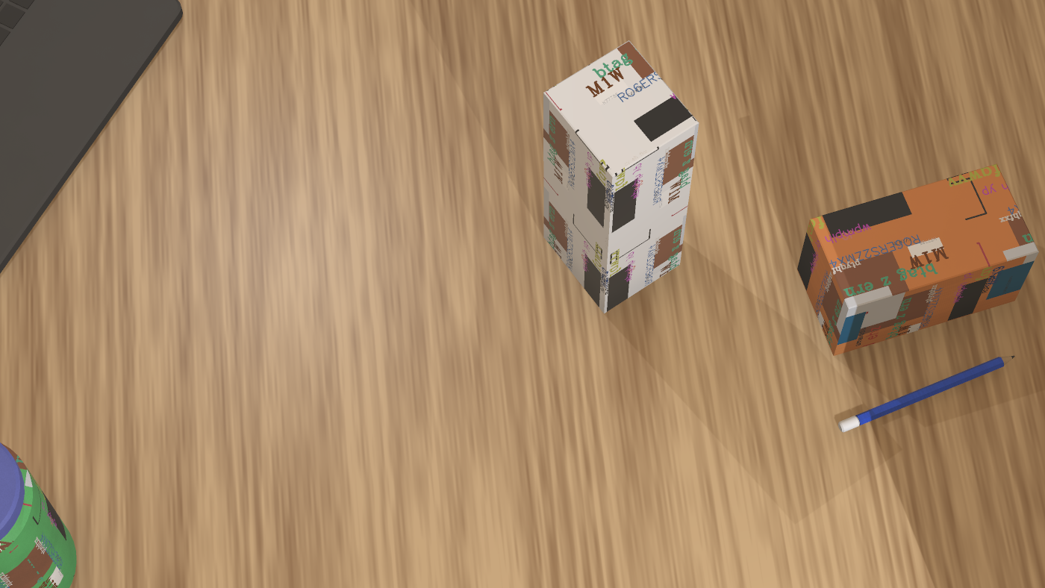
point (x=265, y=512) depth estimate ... 134cm
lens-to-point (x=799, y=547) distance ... 133cm
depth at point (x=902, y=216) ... 134cm
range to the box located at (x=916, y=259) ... 133cm
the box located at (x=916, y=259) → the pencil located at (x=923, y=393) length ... 10cm
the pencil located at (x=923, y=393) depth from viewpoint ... 136cm
